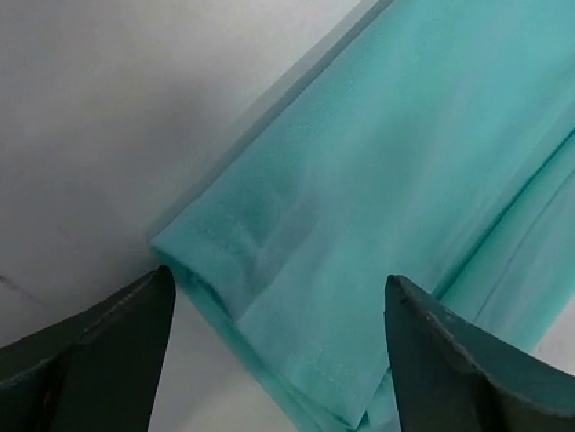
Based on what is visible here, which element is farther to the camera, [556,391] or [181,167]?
[181,167]

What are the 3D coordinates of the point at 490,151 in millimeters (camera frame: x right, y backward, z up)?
(87, -230, 28)

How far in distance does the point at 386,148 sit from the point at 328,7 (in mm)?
52

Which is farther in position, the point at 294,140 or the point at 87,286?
the point at 294,140

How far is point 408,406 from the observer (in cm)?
11.6

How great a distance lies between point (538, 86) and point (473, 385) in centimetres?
20.4

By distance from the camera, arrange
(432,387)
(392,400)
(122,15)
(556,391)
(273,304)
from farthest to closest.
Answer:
(392,400)
(273,304)
(122,15)
(432,387)
(556,391)

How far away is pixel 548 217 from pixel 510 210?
0.126ft

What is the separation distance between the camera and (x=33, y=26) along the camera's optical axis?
0.375 feet

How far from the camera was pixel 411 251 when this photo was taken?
213mm

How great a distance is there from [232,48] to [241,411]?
0.395 ft

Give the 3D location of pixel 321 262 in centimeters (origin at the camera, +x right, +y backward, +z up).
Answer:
(1.2, -18.3, -1.6)

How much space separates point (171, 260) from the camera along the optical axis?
14.5cm

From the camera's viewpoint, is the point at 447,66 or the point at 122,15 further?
the point at 447,66

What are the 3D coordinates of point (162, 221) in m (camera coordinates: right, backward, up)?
(-0.034, -0.147, -0.002)

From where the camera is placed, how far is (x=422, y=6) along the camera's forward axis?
0.181m

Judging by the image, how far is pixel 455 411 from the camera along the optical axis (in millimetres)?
82

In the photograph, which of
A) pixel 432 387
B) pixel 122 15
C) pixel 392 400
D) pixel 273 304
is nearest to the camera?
pixel 432 387

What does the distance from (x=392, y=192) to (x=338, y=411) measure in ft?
0.269

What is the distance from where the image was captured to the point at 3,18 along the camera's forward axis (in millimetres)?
110

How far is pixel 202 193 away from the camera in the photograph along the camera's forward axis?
0.150m

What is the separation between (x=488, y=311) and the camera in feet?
0.889
